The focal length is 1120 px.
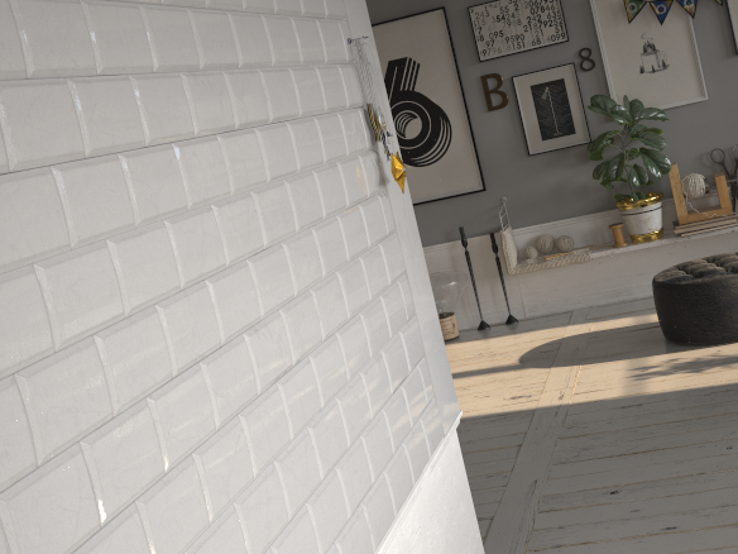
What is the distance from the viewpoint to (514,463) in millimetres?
4672

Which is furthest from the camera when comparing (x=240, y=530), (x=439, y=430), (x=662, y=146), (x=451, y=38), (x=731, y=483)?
(x=451, y=38)

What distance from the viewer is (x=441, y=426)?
3185 millimetres

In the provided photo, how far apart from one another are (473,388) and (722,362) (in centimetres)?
132

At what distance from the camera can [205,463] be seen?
71.2 inches

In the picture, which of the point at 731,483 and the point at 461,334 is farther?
the point at 461,334

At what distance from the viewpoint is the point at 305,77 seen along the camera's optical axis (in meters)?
2.60

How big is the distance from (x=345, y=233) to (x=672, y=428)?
2.45 metres

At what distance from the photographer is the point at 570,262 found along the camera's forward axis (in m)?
6.99

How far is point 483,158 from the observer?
7315 mm

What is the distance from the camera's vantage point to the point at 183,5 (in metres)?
2.05

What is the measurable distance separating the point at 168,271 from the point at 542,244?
5577 mm

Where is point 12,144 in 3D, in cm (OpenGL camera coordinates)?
(-46, 17, -145)

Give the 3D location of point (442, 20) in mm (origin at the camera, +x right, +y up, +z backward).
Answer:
(482, 1668, -7180)

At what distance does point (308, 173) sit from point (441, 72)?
4900mm

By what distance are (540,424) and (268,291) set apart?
3.15 m

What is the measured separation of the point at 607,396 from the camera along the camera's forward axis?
5275 millimetres

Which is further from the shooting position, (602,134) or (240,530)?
(602,134)

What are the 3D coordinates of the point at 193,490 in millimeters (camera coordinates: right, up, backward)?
(-267, -324, -1759)

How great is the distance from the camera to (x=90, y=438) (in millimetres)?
1524

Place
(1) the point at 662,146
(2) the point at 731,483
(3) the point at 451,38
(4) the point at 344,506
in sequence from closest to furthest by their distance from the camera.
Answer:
(4) the point at 344,506 < (2) the point at 731,483 < (1) the point at 662,146 < (3) the point at 451,38

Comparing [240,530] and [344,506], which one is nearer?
[240,530]

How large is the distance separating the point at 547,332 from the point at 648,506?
9.85 ft
